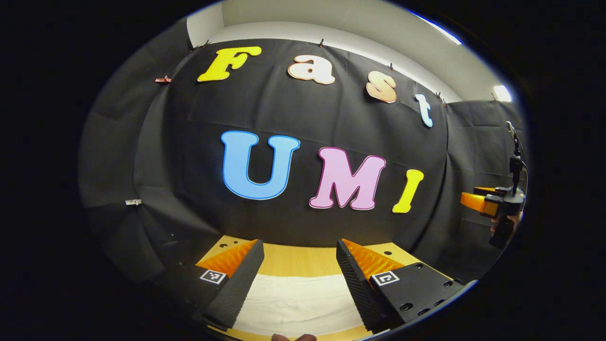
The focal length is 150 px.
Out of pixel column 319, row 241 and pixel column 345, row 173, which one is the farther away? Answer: Pixel column 319, row 241
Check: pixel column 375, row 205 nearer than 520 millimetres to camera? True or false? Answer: False
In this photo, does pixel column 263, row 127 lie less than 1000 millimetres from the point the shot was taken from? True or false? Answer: True
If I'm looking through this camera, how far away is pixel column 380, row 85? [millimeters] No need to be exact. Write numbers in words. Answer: Five hundred ninety-nine millimetres
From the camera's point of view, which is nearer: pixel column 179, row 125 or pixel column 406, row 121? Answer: Pixel column 179, row 125
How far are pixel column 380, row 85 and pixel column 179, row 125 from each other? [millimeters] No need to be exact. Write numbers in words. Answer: One thousand twenty-five millimetres
